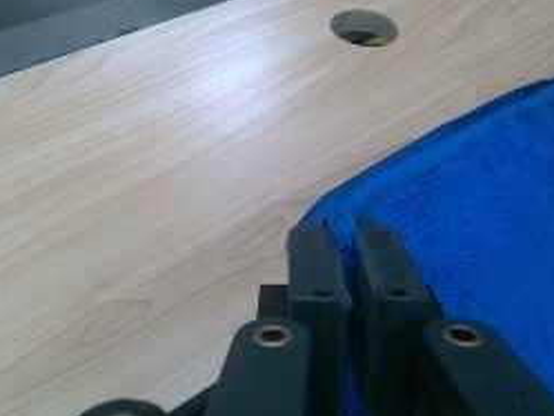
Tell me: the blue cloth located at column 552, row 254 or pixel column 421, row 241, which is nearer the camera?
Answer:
Pixel column 421, row 241.
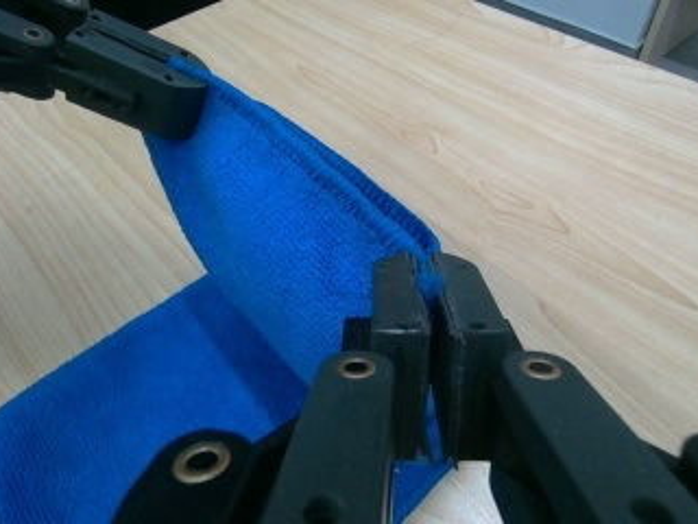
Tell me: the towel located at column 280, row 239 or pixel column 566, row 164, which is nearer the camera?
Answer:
The towel located at column 280, row 239.
